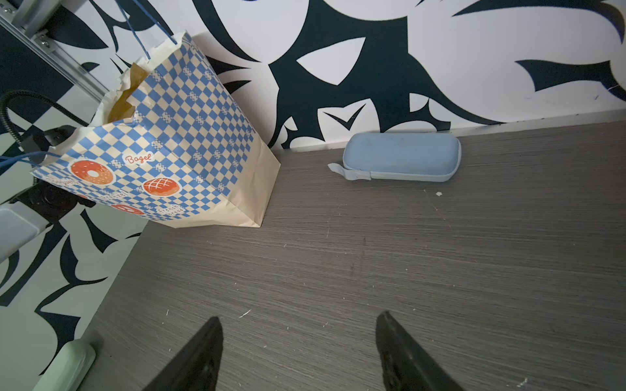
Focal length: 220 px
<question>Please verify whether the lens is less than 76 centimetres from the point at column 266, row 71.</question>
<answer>yes</answer>
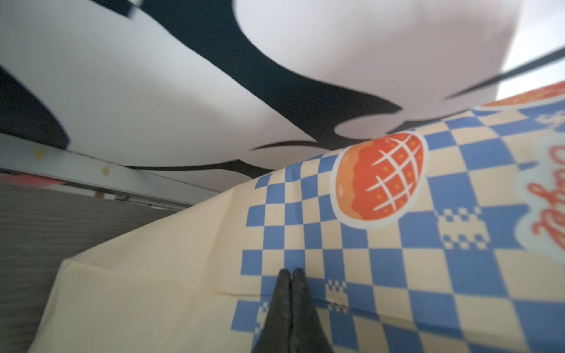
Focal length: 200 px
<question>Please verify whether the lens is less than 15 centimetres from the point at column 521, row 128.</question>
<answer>yes</answer>
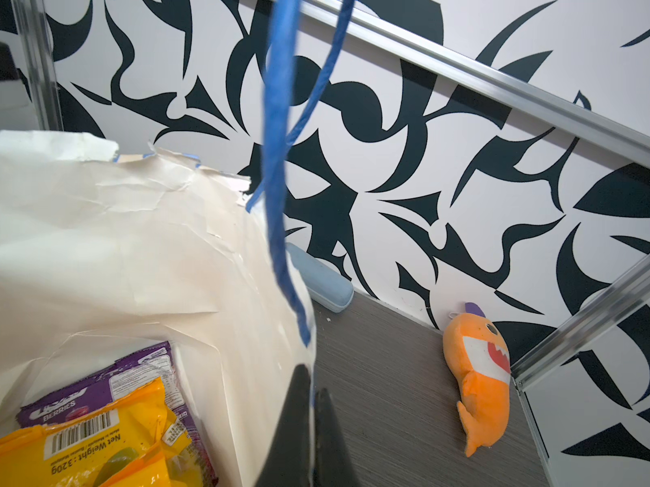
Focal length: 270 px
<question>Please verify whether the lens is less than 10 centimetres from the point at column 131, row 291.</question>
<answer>no</answer>
